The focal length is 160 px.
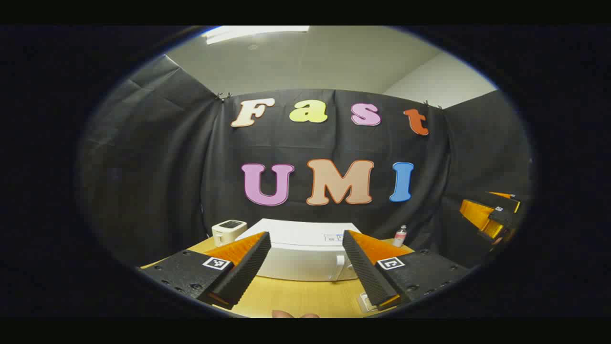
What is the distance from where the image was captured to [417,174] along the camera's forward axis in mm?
640

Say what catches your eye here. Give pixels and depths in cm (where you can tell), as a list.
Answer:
- small white appliance [228, 231]
- wooden table [296, 299]
- white microwave oven [305, 253]
- small bottle [400, 235]: 53.5 cm

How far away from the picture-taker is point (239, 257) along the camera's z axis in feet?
0.257

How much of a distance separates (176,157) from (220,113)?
379 millimetres

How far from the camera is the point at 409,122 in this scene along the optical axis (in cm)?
65.9

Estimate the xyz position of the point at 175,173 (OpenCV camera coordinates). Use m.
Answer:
(-0.686, -0.012, 0.587)

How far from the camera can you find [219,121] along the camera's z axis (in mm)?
716

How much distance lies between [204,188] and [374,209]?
2.970 ft

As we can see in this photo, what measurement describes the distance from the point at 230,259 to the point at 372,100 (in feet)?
2.926

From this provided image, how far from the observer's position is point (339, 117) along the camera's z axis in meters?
0.679

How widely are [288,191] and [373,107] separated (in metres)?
0.657

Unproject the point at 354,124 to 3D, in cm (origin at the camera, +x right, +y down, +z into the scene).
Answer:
(23.6, -27.7, 67.1)

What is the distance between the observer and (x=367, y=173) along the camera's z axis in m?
0.660

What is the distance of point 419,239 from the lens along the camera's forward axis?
595mm

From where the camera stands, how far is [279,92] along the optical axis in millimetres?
712
